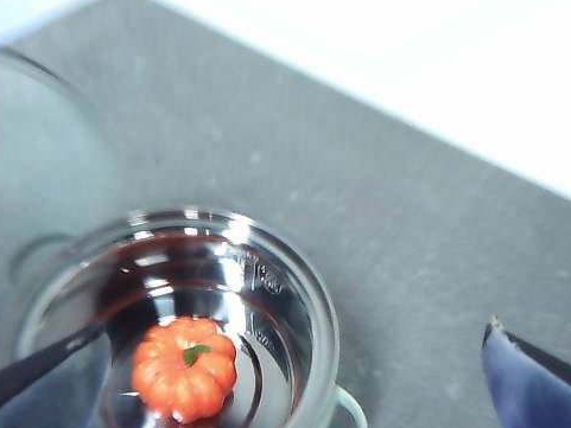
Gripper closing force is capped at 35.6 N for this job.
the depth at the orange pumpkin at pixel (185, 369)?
I'd say 39.5 cm.

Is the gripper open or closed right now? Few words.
Open, fingers wide apart

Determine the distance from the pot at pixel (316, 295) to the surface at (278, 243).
Close to 5.6 cm.

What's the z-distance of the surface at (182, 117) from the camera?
I'd estimate 73.6 cm.

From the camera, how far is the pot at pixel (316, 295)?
Depth: 41.5 cm.

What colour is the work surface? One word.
Grey

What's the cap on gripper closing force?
The gripper closing force is capped at 35.6 N.

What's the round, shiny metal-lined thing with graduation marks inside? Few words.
A cooking pot

